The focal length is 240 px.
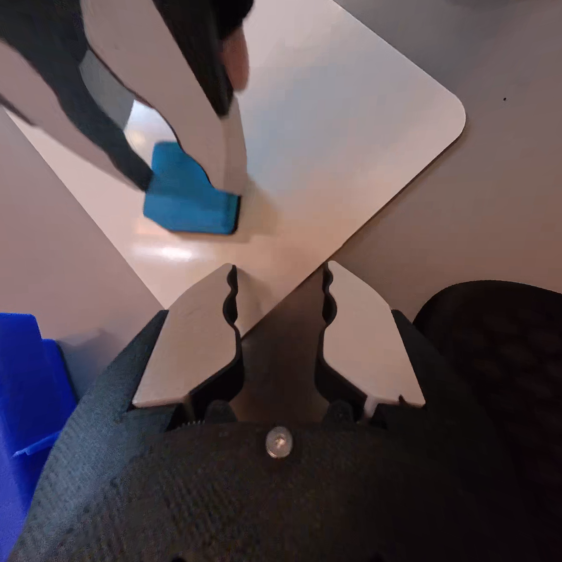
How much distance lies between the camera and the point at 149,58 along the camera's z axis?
0.231ft

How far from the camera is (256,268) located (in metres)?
0.149

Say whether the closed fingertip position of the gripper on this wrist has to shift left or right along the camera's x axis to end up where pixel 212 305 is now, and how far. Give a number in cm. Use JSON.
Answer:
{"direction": "left", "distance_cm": 2.7}

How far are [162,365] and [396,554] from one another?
0.214 ft

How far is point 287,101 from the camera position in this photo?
0.536 ft

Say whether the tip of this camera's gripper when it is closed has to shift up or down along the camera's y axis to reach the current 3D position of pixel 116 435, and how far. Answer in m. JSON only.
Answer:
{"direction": "down", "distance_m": 0.044}

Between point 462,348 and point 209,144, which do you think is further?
point 462,348

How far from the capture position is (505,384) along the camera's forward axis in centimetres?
11.5

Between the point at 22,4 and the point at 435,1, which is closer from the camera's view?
the point at 22,4

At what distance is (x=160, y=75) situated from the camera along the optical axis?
0.244ft

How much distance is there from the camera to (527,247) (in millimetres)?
140

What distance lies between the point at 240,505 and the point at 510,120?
238 millimetres

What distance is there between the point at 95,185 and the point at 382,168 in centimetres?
19.6

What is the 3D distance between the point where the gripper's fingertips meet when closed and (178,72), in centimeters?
9.6

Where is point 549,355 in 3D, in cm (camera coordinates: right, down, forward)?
(13.1, 3.7, 11.5)

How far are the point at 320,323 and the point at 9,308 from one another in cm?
20.4

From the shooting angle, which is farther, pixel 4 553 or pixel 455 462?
pixel 4 553

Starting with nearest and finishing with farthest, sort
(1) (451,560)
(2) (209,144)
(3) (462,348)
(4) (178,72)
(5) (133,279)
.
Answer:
(1) (451,560) < (4) (178,72) < (2) (209,144) < (3) (462,348) < (5) (133,279)

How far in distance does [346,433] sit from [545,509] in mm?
138

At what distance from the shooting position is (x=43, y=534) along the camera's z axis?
4.1 cm

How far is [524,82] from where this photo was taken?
0.154 m

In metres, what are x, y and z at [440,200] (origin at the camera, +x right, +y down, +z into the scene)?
(0.100, -0.050, 0.148)

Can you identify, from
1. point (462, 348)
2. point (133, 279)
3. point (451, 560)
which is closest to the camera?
point (451, 560)

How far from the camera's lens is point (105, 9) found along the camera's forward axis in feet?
0.200

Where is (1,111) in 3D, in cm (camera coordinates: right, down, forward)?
(-21.1, -12.8, 17.8)

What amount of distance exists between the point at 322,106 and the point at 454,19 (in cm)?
11.2

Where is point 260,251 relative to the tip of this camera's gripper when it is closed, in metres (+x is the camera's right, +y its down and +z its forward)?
(-0.013, -0.010, 0.006)
